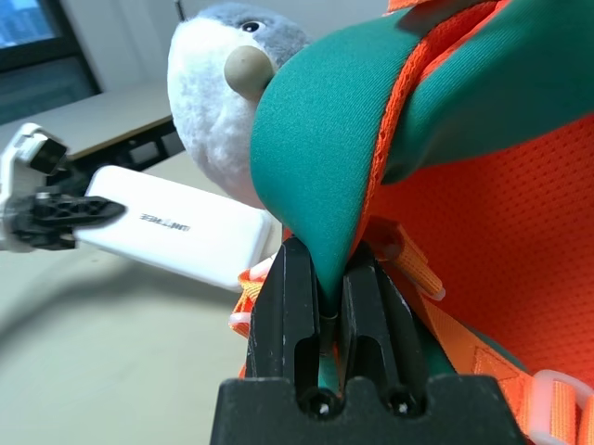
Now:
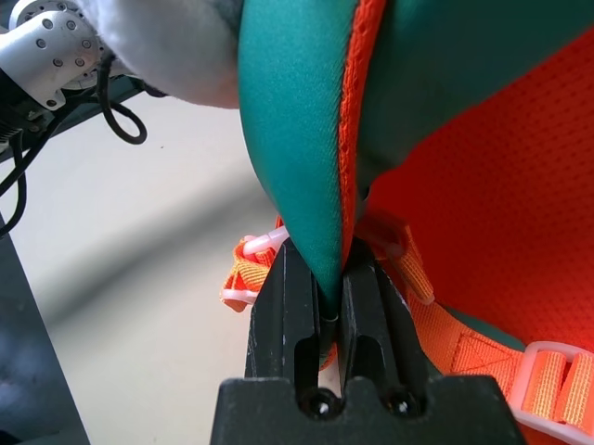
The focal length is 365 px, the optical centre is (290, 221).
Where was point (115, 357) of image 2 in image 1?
out of view
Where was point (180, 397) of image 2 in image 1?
out of view
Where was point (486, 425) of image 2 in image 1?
on the gripper
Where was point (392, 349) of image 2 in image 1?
on the gripper
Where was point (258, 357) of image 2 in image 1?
on the gripper
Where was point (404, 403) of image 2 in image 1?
on the gripper
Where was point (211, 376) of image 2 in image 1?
out of view
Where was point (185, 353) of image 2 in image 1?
out of view
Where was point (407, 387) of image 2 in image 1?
on the gripper
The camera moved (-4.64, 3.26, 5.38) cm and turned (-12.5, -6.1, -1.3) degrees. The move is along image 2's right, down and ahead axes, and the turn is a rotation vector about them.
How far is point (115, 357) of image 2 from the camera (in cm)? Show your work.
Same point in image 1: out of view, so can't triangulate
Estimated depth ≈ 26.8 cm
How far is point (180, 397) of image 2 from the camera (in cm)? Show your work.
Same point in image 1: out of view, so can't triangulate
Estimated depth ≈ 23.1 cm
